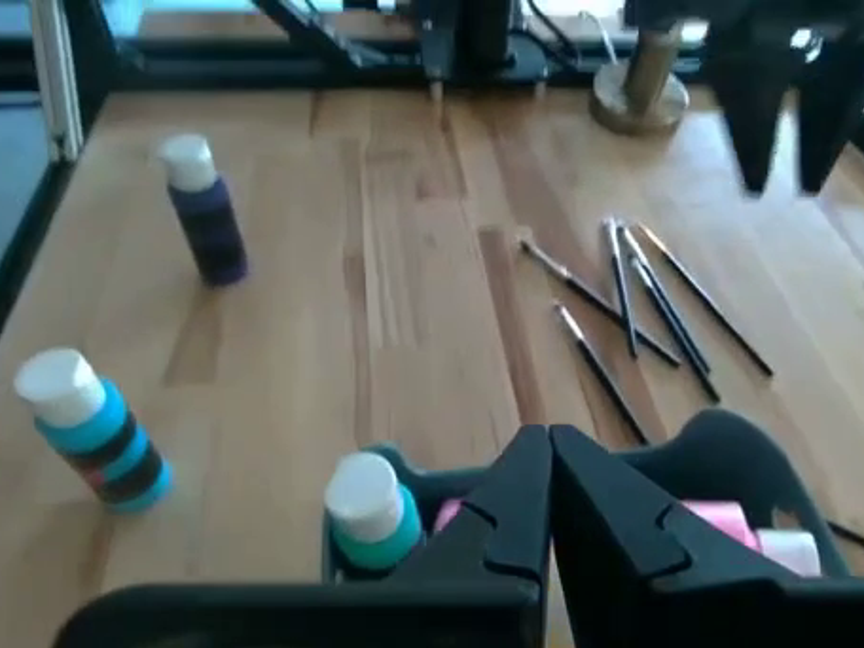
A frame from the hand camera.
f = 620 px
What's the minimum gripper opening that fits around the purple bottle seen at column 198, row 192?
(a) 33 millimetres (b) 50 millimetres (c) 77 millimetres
(a)
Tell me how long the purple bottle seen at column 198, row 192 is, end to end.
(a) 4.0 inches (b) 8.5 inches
(a)
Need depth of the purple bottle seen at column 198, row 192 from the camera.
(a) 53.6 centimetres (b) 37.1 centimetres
(b)
